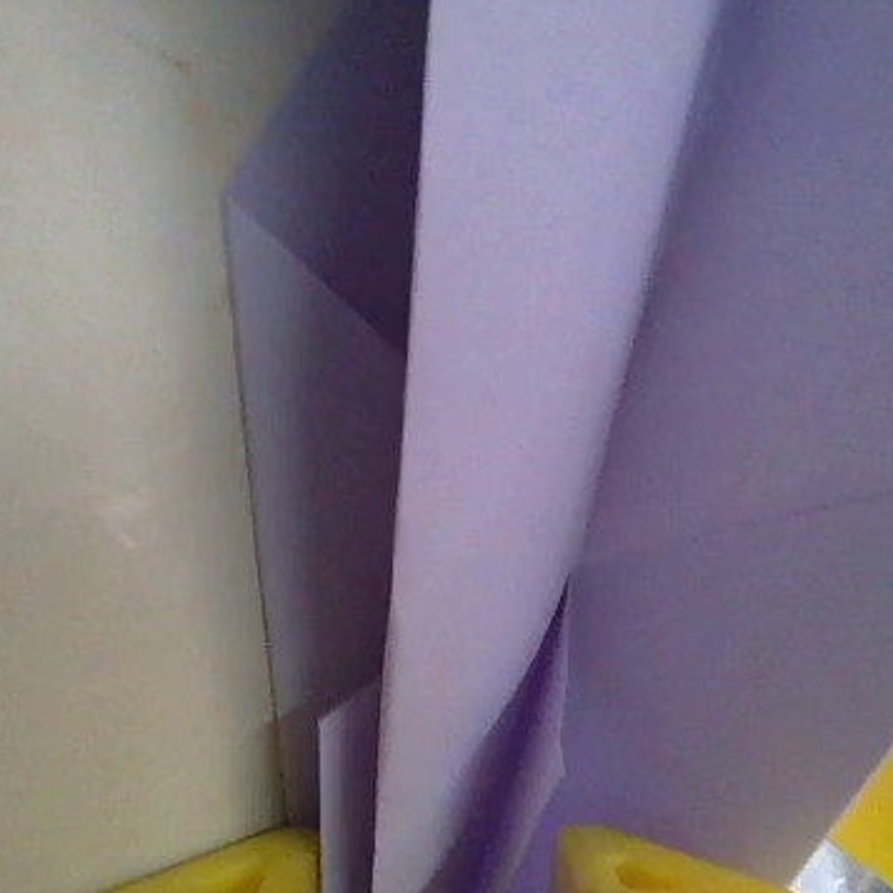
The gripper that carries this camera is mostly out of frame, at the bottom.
The horizontal and vertical correction to target the folded paper at pixel (724, 413) is 1.0 in to the right and 1.7 in up.
Along where the gripper points, the separation between its tips and the folded paper at pixel (724, 413) is 0.4 in.
